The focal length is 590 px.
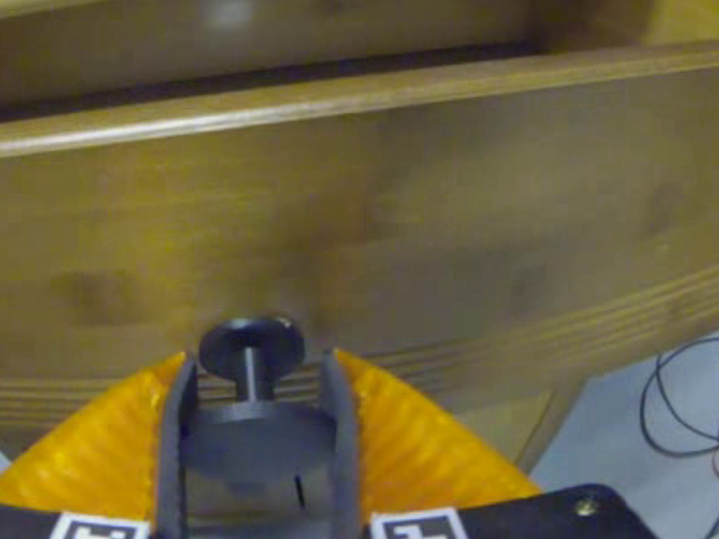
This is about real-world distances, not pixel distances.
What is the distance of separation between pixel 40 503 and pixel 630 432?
3.298 ft

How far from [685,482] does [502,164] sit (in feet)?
3.126

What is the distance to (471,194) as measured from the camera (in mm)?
144

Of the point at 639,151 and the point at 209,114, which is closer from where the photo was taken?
the point at 209,114

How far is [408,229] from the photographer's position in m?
0.147

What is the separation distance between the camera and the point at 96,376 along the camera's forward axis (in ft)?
0.537

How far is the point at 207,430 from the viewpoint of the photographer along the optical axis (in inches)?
4.87

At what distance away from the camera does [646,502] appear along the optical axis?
80.0 centimetres

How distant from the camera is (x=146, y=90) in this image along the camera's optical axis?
401 mm

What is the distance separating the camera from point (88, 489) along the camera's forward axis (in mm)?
89

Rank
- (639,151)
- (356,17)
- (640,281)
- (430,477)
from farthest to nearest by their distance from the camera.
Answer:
(356,17) > (640,281) > (639,151) > (430,477)

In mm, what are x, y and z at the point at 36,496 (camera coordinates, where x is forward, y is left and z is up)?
(83, 51, -48)

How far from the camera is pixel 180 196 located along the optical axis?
0.129 meters

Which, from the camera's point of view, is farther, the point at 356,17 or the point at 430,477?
the point at 356,17

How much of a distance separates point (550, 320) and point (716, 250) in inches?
2.80

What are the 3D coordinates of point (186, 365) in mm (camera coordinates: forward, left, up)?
(141, 42, -29)

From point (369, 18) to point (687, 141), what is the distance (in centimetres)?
31.8

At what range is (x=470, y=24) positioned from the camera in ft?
1.366

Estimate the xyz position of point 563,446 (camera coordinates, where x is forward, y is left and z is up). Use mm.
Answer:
(910, -345, -354)

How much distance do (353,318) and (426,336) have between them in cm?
2.5

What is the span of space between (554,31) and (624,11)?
0.091 m

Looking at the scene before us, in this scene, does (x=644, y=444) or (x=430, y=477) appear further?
(x=644, y=444)

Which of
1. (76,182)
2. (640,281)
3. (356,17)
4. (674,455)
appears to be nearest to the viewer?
(76,182)
